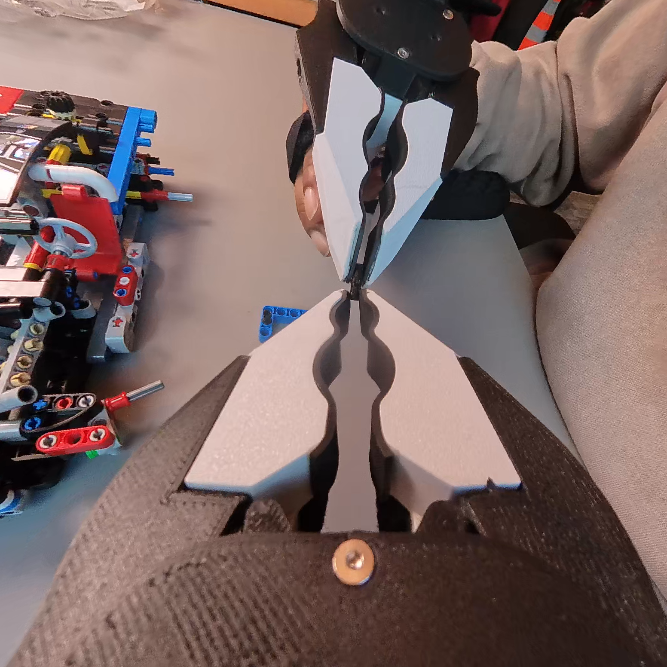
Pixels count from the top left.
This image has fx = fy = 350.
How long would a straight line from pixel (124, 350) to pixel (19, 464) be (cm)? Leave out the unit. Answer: 6.3
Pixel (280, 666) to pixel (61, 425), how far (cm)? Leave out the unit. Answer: 14.5
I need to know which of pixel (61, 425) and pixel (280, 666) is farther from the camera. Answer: pixel (61, 425)
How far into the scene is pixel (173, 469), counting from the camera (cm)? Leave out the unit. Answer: 7.0
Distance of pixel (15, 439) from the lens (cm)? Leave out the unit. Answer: 14.7
